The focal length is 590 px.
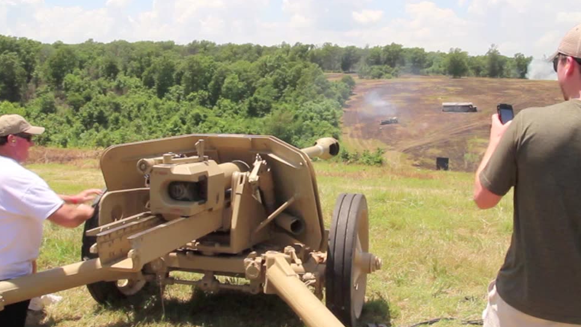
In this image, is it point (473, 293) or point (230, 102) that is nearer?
point (473, 293)

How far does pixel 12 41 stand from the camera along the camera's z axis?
70.9 m

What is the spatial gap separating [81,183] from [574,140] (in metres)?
15.2

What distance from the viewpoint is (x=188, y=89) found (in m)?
68.2

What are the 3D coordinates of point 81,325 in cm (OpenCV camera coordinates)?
(-164, 127, 476)

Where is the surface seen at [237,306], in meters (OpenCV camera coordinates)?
(-0.46, 1.23, 5.15)

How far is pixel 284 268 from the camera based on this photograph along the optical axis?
12.7 ft

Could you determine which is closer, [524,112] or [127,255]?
[524,112]

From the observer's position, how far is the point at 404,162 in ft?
148

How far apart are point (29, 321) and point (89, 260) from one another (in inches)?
53.7

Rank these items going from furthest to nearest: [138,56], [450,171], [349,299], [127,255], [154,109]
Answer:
[138,56] → [154,109] → [450,171] → [349,299] → [127,255]

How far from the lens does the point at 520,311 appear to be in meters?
2.31

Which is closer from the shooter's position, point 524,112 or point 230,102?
point 524,112

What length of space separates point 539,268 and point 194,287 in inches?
151

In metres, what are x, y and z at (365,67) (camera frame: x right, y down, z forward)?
(8.96, -11.52, 70.95)

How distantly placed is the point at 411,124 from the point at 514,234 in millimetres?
51118

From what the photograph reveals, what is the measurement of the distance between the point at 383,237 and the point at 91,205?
4.11 metres

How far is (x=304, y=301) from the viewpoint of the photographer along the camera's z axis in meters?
3.47

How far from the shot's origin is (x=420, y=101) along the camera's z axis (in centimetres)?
5679

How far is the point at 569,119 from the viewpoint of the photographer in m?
2.12

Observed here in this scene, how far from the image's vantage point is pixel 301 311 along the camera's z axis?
11.3ft

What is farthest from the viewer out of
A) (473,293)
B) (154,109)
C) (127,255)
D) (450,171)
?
(154,109)

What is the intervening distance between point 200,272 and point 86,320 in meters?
1.08
